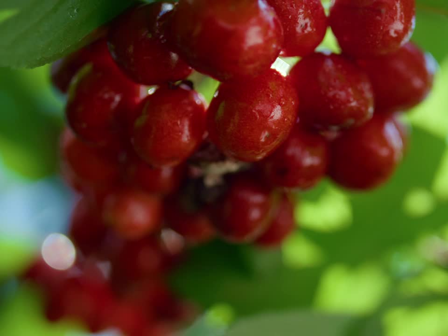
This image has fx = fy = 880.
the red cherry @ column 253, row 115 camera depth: 9 centimeters.
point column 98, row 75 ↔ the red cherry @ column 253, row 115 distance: 2 centimeters.
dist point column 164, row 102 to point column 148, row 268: 5 centimeters.
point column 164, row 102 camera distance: 10 centimeters.
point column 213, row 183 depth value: 11 centimeters.
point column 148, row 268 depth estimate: 14 centimeters.
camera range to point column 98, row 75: 10 centimeters.
